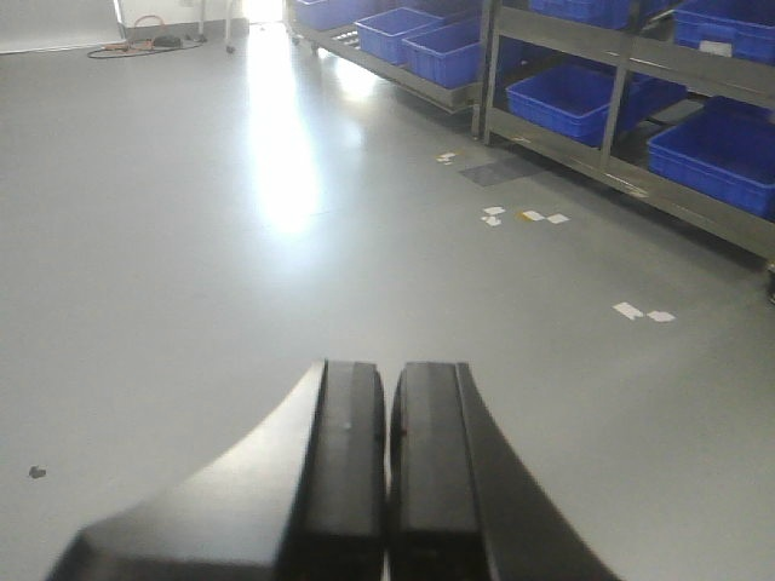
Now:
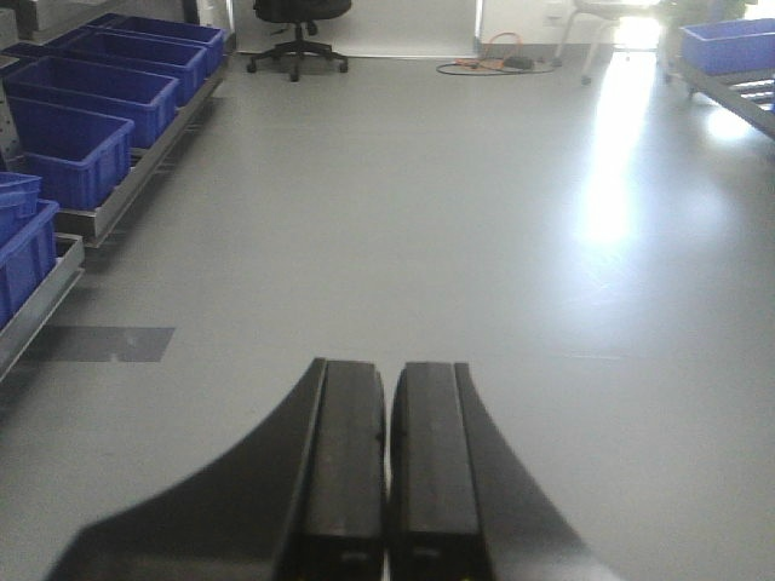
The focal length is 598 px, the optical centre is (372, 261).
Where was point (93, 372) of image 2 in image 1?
out of view
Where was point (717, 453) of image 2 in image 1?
[467, 328]
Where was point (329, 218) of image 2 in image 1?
[115, 208]
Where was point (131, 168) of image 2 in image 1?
out of view
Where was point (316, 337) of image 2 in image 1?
[120, 313]
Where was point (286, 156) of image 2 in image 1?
[55, 157]
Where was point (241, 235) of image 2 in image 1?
[19, 237]
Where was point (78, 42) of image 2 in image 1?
out of view
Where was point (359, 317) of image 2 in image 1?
[160, 289]
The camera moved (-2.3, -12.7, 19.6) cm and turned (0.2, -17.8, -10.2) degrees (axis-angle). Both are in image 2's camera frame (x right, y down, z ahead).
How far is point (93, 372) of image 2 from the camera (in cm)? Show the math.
In image 1: out of view, so can't triangulate
Depth ≈ 147.2 cm
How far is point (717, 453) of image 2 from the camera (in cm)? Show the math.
In image 1: (467, 328)
Lens distortion: small
Without the rotation = (467, 328) rotated by (-0.2, 17.8, 10.2) degrees = (658, 372)
Disparity in y = 372 − 453 = -81 px
Pixels from centre = 372 − 261 = 111 px
Depth = (focal length × move down − pixels from centre × move ahead) ÷ disparity = (598 × (-12.7) − 111 × 19.6) ÷ (-81) = (-7594.6 − 2175.6) ÷ (-81) = -9770.2 ÷ (-81) = 120.6 cm
